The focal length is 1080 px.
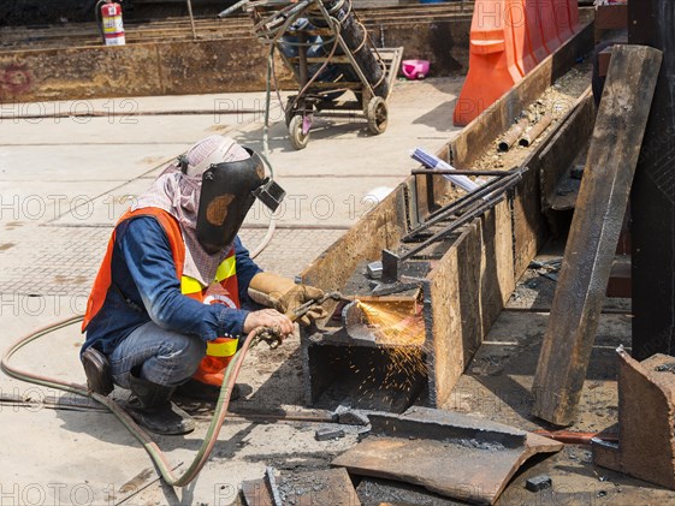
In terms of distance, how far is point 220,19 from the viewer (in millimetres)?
16788

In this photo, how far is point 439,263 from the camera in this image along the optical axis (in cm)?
487

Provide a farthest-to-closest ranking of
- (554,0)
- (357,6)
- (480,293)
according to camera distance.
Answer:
1. (357,6)
2. (554,0)
3. (480,293)

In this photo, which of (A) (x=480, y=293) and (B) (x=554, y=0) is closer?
(A) (x=480, y=293)

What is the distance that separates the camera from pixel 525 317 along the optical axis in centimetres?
602

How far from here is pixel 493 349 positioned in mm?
5598

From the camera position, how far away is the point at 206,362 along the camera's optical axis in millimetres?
5239

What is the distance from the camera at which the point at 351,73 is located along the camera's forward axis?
432 inches

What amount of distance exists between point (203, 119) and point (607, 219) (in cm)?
860

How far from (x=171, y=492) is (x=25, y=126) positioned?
31.4ft

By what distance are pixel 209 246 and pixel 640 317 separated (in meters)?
1.99

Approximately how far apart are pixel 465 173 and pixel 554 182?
5.77 feet

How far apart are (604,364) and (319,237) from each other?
3.02m

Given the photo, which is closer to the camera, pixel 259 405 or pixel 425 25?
pixel 259 405

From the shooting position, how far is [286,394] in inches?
209

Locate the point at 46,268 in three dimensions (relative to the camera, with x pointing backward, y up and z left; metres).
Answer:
(-7.58, -0.11, 2.05)

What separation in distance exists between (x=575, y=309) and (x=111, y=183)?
6178 millimetres

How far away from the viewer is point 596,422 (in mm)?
4681

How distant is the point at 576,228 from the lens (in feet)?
15.5

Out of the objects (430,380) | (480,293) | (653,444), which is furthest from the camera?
(480,293)

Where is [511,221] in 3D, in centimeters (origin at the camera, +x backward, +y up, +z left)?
(-647, 19, -105)

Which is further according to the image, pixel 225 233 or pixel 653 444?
pixel 225 233

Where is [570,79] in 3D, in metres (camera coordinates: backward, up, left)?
(-10.32, 1.66, -2.23)
